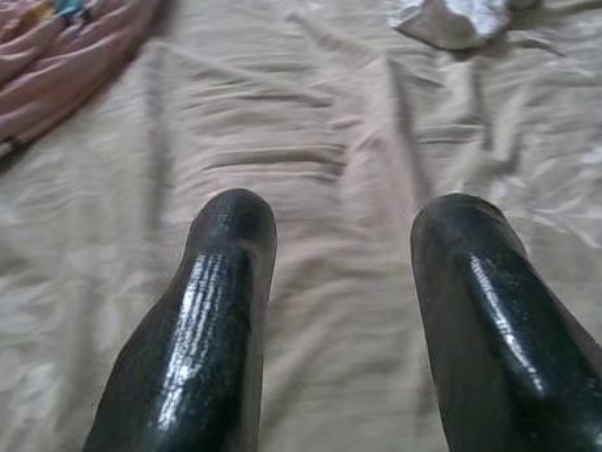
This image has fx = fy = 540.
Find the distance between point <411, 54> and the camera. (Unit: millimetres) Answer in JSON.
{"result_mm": 553}
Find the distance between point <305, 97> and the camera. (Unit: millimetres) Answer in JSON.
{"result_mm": 505}
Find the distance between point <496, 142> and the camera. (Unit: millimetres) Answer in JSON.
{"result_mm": 460}
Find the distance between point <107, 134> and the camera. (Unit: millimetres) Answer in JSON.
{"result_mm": 464}
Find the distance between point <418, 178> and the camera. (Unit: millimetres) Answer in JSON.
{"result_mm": 418}
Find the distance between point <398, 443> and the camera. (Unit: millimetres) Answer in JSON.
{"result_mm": 289}
